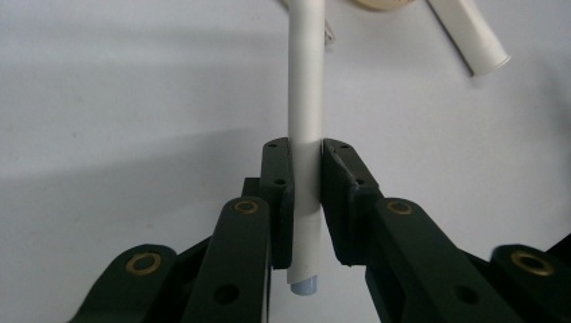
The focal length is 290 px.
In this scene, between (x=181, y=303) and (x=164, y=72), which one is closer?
(x=181, y=303)

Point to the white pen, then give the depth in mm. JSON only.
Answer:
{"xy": [306, 101], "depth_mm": 88}

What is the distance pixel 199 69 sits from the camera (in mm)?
130

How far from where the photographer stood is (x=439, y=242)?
0.061 metres

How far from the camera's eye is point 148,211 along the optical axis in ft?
0.362

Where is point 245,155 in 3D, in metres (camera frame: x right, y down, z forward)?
(-0.017, -0.003, 0.133)

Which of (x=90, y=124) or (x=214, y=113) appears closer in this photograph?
(x=90, y=124)

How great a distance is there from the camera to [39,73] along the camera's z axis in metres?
0.101

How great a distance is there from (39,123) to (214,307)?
9.6 cm

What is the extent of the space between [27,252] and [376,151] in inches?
6.41

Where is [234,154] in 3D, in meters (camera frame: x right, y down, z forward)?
(-0.022, -0.003, 0.131)

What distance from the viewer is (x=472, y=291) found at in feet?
0.162

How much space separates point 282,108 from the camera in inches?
5.79

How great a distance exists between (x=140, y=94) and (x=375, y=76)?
0.137 meters

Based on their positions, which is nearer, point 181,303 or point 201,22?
point 181,303

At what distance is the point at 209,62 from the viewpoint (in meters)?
0.132

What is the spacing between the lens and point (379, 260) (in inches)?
2.90

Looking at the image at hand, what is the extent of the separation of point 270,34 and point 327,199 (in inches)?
3.90
